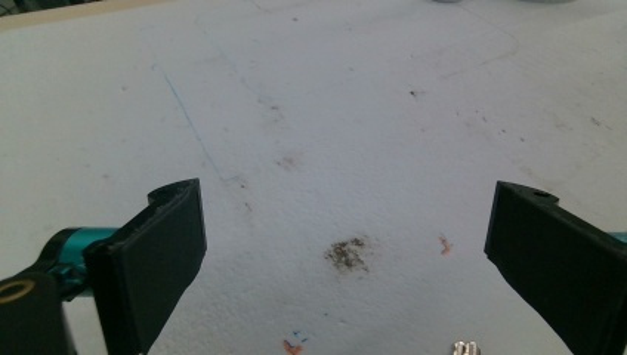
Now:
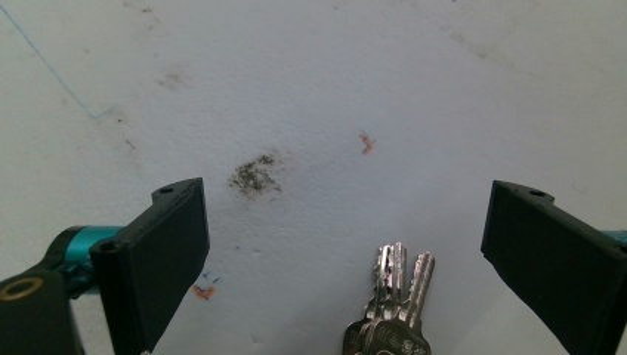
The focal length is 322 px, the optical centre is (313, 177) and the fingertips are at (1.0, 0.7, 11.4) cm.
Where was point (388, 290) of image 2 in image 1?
out of view
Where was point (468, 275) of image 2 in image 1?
out of view
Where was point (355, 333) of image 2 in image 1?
out of view
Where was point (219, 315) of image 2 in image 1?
out of view
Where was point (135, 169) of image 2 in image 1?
[249, 227]
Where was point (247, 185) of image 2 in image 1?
[340, 261]
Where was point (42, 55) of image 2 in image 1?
[194, 127]
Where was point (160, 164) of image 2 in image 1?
[269, 228]
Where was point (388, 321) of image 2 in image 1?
out of view
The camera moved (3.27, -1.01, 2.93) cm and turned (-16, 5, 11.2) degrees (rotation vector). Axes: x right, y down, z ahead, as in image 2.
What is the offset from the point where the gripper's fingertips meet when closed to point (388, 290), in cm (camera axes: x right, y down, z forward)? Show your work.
In image 1: out of view, so can't triangulate
Depth by eye ≈ 12.9 cm
Right of the camera = (x − centre x) × depth ÷ focal length = (388 − 313) × 12.9 ÷ 322 = 3.0 cm
Down from the camera = (y − centre y) × depth ÷ focal length = (290 − 177) × 12.9 ÷ 322 = 4.5 cm
From the fingertips = (right, down, depth) − fingertips = (3.0, 4.5, 12.9) − (1.0, 0.7, 11.4) = (2.0, 3.8, 1.5) cm
Would the fingertips close on that exact spot? no
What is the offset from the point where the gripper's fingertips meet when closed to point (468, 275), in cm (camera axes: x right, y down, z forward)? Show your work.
In image 1: out of view, so can't triangulate
Depth by eye ≈ 13.5 cm
Right of the camera = (x − centre x) × depth ÷ focal length = (468 − 313) × 13.5 ÷ 322 = 6.5 cm
Down from the camera = (y − centre y) × depth ÷ focal length = (275 − 177) × 13.5 ÷ 322 = 4.1 cm
From the fingertips = (right, down, depth) − fingertips = (6.5, 4.1, 13.5) − (1.0, 0.7, 11.4) = (5.5, 3.4, 2.1) cm
Would the fingertips close on that exact spot? no
